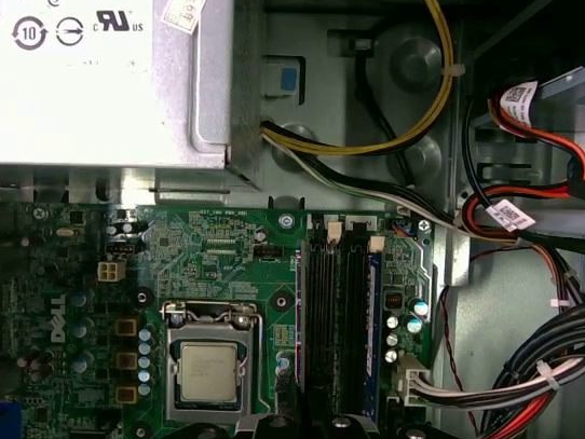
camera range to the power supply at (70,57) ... 0.084 m
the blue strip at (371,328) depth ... 0.215 m
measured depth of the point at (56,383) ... 0.226 m
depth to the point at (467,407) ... 0.188 m
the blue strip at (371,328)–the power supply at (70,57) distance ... 0.178 m
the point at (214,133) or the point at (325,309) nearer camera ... The point at (214,133)
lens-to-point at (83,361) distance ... 0.224 m
